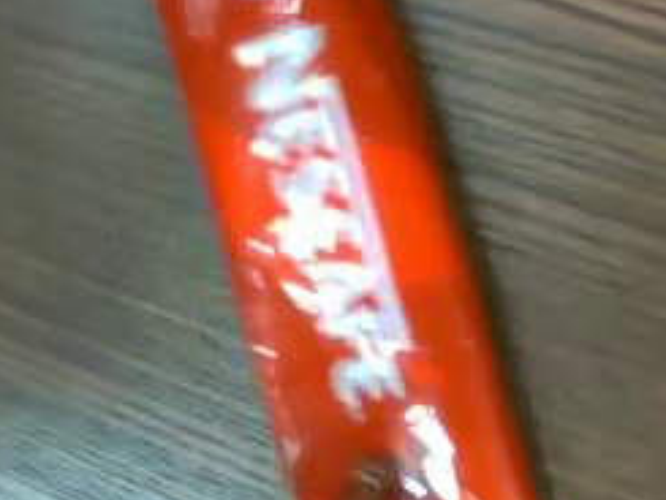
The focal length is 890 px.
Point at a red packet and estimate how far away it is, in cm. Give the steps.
Pixel: (373, 351)
Edges: (255, 363), (480, 300)
Apparent span = √((480 - 255)² + (363 - 300)²) = 234 px
Physical span ≈ 3.1 cm
Distance from the camera = focal length × physical span / apparent span = 890 × 3.1 / 234 = 11.8 cm
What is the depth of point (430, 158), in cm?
11.2
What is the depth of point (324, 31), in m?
0.11
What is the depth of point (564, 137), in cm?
11.2
